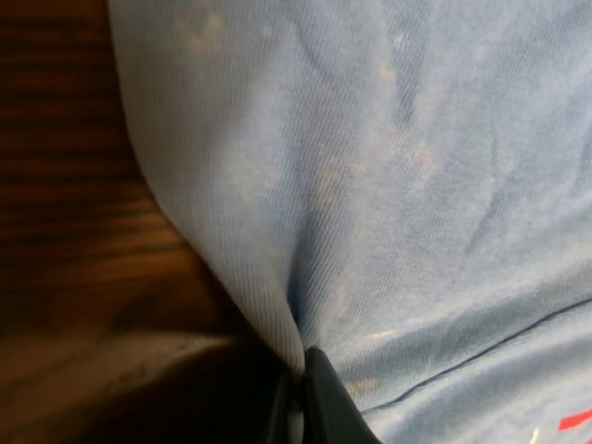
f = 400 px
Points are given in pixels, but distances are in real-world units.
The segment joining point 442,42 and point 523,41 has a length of 23 millimetres.
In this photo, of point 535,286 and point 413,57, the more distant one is point 535,286.
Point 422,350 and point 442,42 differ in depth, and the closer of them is point 442,42.
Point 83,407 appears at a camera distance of 91 millimetres.
